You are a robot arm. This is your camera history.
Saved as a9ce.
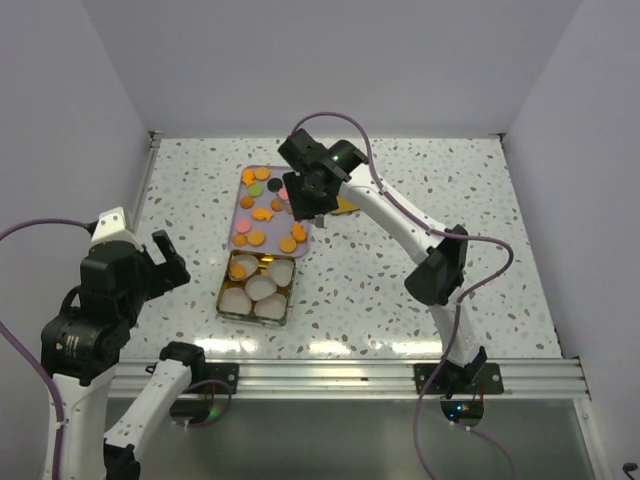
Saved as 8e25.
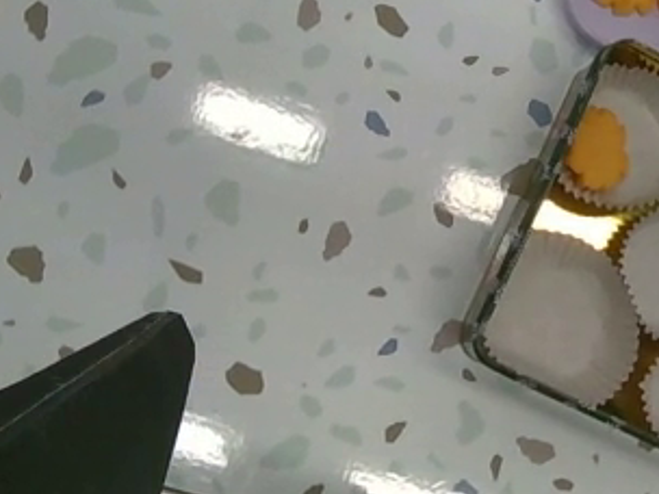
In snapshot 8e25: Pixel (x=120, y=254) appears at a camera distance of 0.429 metres.
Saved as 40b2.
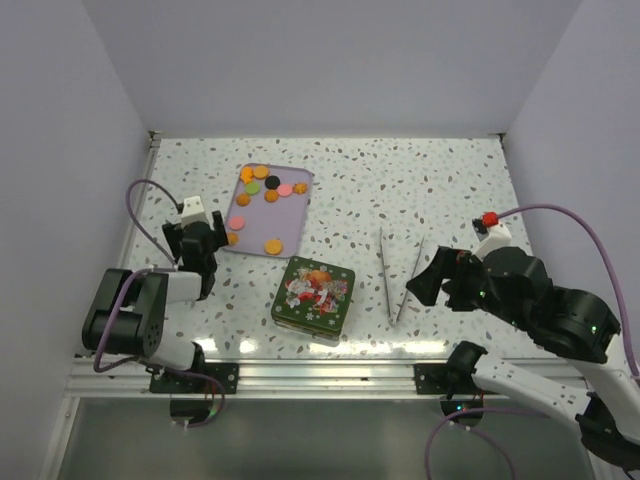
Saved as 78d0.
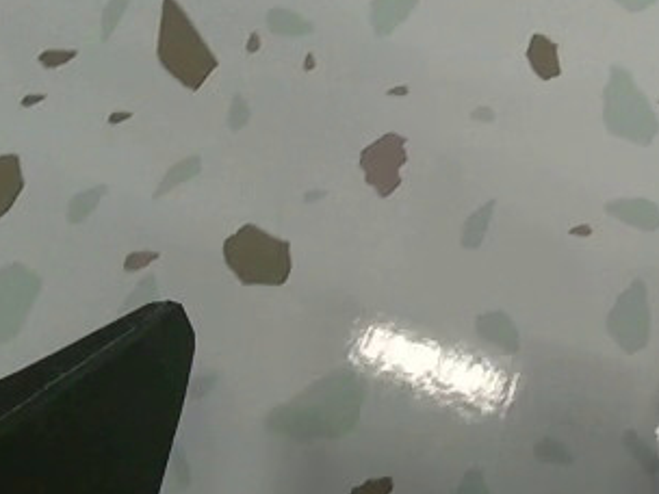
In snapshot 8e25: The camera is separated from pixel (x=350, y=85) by 0.435 metres.
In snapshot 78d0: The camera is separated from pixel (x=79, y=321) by 0.221 metres.
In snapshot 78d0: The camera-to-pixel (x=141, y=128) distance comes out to 0.235 metres.
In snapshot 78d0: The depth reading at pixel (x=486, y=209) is 0.204 metres.
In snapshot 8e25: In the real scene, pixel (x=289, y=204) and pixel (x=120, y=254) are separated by 0.083 metres, point to point.
